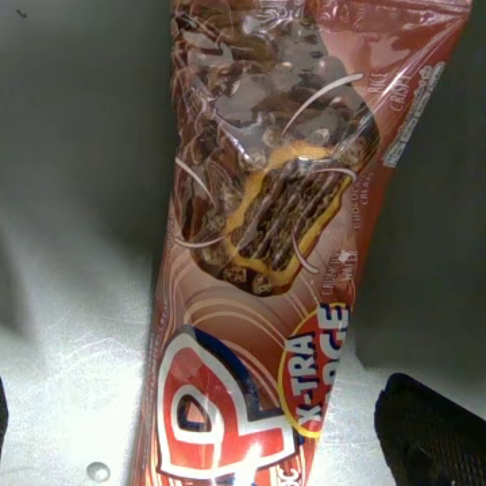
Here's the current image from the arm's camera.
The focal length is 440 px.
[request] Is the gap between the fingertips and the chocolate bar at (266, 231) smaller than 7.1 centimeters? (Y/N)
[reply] Y.
